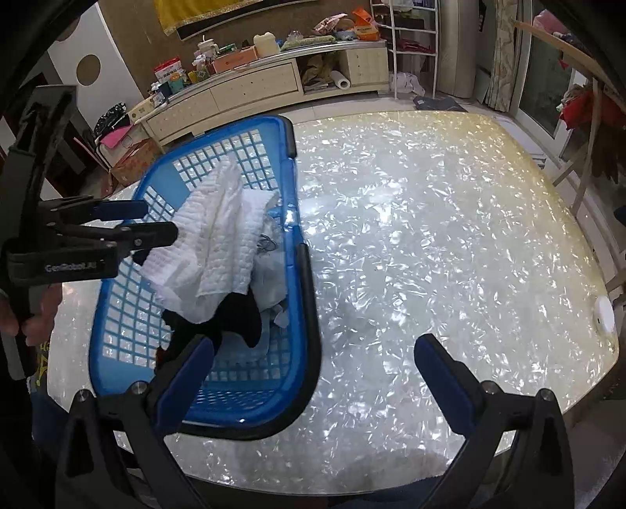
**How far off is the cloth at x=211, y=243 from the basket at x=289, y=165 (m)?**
0.083 m

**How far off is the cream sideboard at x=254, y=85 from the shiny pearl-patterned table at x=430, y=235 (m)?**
1.526 m

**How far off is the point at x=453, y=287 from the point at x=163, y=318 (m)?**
0.304 m

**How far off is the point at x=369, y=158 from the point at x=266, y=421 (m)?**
0.370 m

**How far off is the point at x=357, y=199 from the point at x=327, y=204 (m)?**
0.041 m

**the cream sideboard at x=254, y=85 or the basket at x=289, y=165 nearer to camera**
The basket

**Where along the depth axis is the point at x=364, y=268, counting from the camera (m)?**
0.259 m

